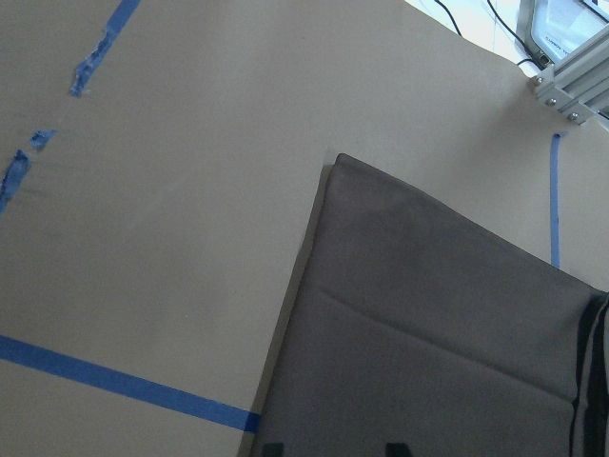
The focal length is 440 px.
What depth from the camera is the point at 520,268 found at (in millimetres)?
372

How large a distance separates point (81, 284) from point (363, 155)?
21.6cm

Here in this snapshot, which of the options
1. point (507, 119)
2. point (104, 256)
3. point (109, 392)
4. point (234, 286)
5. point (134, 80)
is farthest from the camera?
point (507, 119)

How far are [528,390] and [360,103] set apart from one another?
0.26 meters

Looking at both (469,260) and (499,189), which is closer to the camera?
(469,260)

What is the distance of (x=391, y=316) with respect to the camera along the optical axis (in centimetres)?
30.3

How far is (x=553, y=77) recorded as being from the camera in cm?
44.6

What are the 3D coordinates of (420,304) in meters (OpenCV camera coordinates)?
(0.082, 0.052, 0.317)

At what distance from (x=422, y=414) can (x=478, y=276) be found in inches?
4.73

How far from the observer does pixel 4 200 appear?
23.2 centimetres

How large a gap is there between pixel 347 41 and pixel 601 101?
0.27 metres

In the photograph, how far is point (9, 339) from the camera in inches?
8.35

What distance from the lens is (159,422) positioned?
0.23 meters

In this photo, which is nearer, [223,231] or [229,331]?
[229,331]

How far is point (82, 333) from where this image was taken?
0.23m

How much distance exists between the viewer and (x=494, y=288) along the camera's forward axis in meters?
0.35

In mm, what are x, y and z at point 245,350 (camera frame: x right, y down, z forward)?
(-35, 69, 256)

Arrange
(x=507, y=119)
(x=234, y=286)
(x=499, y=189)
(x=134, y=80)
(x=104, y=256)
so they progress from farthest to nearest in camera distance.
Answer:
(x=507, y=119), (x=499, y=189), (x=134, y=80), (x=234, y=286), (x=104, y=256)

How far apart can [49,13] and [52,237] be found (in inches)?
5.90

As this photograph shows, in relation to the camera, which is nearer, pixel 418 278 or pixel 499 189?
pixel 418 278

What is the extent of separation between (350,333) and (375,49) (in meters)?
0.26

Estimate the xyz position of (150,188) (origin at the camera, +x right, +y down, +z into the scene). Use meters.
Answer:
(-0.093, -0.026, 0.267)

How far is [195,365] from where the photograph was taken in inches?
9.53
